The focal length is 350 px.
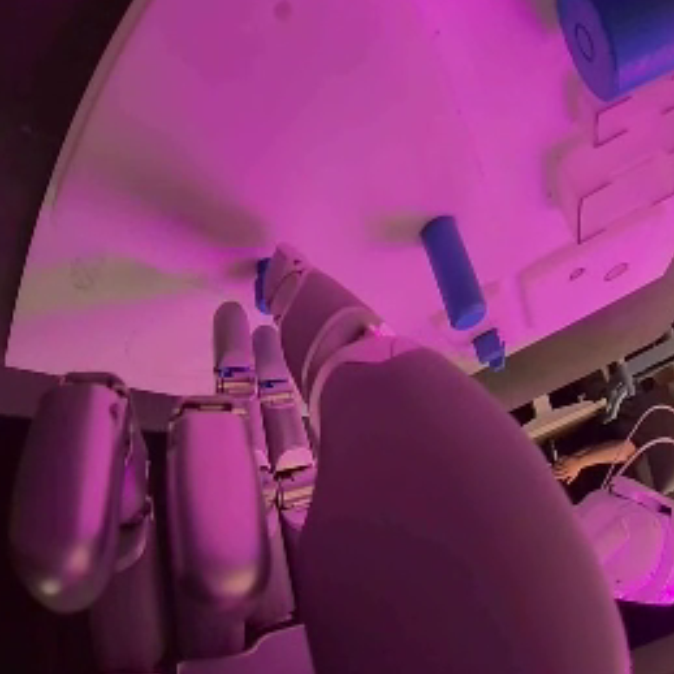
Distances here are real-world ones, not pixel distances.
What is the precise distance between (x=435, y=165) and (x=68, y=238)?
147 mm

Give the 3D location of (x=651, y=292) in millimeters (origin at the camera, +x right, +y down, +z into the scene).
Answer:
(379, -61, 323)

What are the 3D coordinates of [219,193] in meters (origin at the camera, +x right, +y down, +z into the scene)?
(-0.043, -0.043, 0.125)

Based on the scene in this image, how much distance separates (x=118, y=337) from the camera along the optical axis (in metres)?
0.170

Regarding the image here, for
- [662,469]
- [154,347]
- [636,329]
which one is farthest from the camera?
[662,469]

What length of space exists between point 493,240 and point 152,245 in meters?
0.172

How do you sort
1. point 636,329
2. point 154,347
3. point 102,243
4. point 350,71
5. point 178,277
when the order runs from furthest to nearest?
point 636,329 → point 154,347 → point 178,277 → point 102,243 → point 350,71

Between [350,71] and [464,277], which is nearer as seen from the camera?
[350,71]

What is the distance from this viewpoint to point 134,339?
0.177 metres

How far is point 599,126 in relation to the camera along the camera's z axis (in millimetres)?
114

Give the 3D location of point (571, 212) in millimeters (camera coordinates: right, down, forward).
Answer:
(114, -54, 149)

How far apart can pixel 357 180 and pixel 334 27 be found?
53 mm

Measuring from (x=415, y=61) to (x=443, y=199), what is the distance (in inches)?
2.43

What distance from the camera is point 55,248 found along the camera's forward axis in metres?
0.115

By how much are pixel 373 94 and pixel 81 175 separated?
0.099 meters

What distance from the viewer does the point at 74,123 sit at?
0.283ft

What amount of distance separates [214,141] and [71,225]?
0.061m

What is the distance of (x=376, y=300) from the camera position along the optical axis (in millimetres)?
209

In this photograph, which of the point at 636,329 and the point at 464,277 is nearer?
the point at 464,277

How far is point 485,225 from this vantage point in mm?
173

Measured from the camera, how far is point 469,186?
14.9 centimetres

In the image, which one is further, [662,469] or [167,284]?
[662,469]

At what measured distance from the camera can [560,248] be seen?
20.3cm
